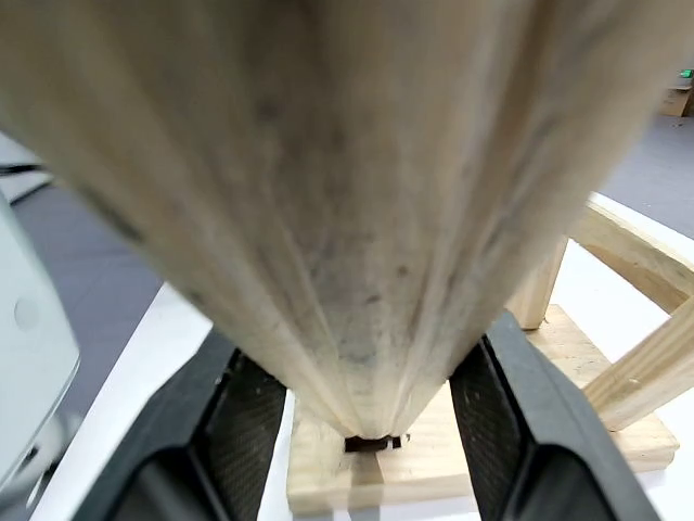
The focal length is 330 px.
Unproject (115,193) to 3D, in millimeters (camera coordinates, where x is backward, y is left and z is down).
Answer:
(-35, 26, -9)

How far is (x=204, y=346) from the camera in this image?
67 millimetres

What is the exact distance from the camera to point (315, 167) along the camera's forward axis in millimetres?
34

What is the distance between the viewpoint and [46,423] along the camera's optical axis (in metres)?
0.201

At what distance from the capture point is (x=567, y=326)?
253mm

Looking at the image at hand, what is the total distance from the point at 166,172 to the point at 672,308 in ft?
0.561

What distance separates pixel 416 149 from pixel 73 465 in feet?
1.018

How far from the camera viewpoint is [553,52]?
29 mm

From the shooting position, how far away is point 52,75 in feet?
0.092

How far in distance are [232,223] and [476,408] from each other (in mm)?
59

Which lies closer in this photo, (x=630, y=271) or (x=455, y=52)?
(x=455, y=52)

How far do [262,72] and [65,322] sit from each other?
0.975 ft

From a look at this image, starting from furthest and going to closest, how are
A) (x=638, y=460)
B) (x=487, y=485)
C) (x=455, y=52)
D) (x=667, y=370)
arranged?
(x=638, y=460), (x=667, y=370), (x=487, y=485), (x=455, y=52)

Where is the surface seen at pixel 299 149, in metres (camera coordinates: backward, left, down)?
(-0.033, 0.006, -0.013)

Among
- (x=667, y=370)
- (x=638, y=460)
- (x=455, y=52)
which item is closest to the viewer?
(x=455, y=52)

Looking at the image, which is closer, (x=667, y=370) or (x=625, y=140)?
(x=625, y=140)

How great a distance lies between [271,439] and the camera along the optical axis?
0.250 feet

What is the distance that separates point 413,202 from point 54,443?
0.309 meters

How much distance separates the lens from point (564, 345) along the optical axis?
0.238 meters

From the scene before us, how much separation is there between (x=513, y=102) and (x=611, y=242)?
161mm

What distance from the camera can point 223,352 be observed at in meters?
0.065

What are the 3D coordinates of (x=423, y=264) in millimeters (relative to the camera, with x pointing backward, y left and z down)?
(-46, -9, -2)

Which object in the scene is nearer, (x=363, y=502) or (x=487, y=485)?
(x=487, y=485)
